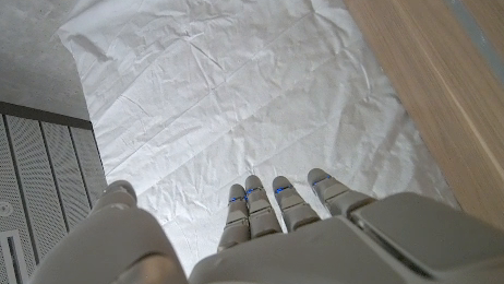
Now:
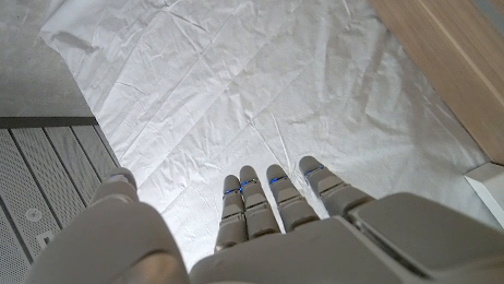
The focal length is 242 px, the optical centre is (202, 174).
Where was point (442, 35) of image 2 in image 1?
[470, 133]
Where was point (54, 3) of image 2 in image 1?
[78, 7]
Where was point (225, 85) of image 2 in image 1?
[231, 126]
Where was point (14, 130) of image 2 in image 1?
[9, 117]
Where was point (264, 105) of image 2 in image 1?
[267, 156]
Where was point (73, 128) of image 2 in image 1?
[71, 129]
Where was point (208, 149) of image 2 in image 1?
[201, 187]
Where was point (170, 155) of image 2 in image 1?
[160, 183]
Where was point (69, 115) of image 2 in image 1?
[70, 115]
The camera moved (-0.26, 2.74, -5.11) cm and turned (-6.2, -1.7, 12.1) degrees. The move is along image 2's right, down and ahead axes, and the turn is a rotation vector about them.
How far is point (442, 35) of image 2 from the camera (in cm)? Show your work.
Same point in image 1: (470, 133)
Lens distortion: small, but non-square pixels can throw off triangulation
Depth by eye ≈ 36.7 cm
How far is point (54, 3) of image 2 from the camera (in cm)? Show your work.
Same point in image 1: (78, 7)
Lens distortion: small, but non-square pixels can throw off triangulation
Depth by eye ≈ 98.1 cm
